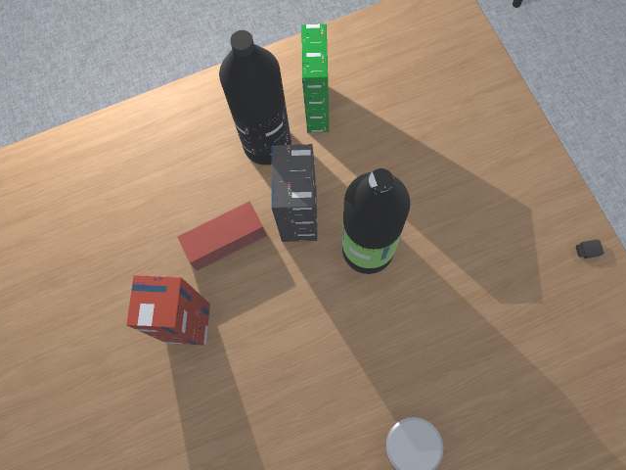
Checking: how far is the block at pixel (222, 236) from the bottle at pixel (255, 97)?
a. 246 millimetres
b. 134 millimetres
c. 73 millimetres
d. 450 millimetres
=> a
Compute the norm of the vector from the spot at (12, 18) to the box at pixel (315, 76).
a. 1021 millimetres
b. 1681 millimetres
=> b
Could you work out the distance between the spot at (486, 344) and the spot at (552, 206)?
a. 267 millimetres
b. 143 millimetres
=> a
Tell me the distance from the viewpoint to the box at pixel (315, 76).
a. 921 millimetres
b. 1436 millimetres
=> a
